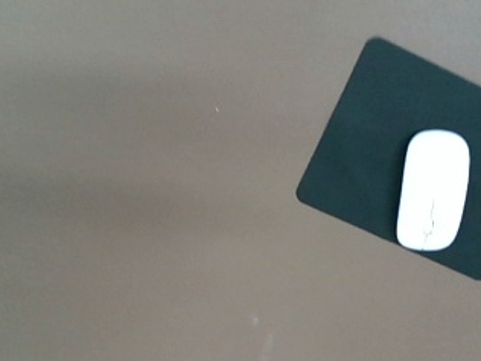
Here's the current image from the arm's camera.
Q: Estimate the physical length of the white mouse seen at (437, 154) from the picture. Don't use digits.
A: eleven centimetres
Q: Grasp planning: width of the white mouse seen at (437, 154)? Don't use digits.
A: six centimetres
